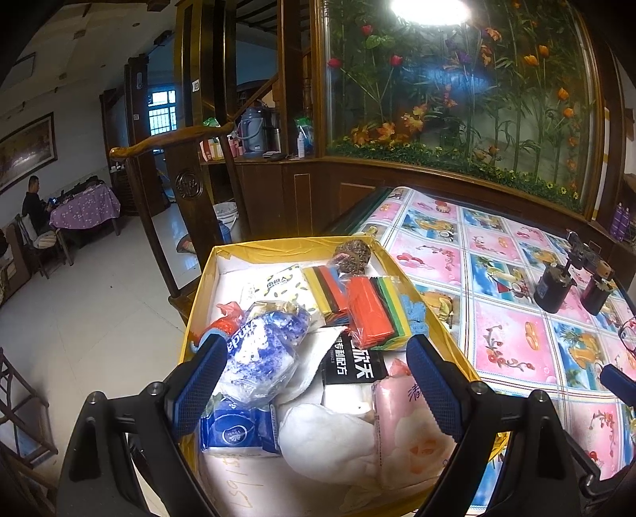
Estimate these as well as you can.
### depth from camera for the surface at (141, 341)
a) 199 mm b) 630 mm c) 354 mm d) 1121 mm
d)

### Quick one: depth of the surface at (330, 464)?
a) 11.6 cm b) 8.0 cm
a)

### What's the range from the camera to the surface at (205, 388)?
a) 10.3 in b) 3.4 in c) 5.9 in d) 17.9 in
b)

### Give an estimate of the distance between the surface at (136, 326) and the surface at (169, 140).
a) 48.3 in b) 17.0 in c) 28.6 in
a)

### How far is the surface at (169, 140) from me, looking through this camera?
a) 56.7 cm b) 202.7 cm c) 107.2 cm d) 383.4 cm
a)

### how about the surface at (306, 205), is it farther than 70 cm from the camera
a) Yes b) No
a)

